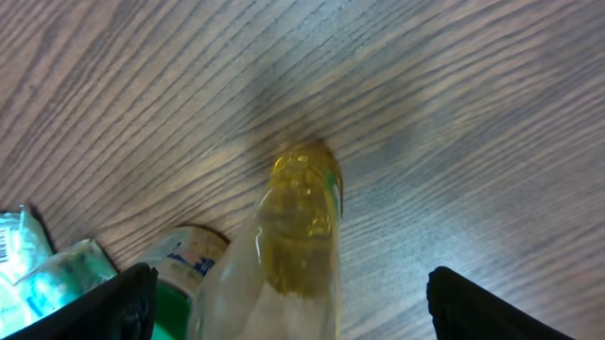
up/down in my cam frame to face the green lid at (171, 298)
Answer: Down.
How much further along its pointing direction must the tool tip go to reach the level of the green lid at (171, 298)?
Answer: 4.2 cm.
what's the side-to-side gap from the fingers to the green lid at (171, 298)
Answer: 6.6 cm to the left.
